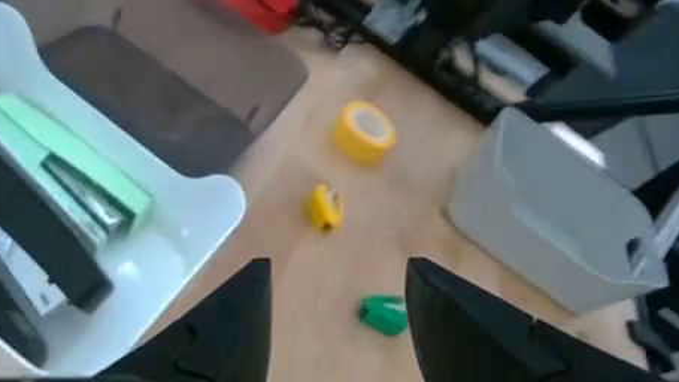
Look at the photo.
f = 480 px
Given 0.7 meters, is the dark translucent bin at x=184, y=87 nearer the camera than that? Yes
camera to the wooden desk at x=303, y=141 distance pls 45 centimeters
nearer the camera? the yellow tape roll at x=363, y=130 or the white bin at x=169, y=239 The white bin
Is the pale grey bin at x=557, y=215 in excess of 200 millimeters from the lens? Yes
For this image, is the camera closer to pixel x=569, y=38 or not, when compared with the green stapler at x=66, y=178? No
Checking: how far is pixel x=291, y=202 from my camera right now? 39 centimeters
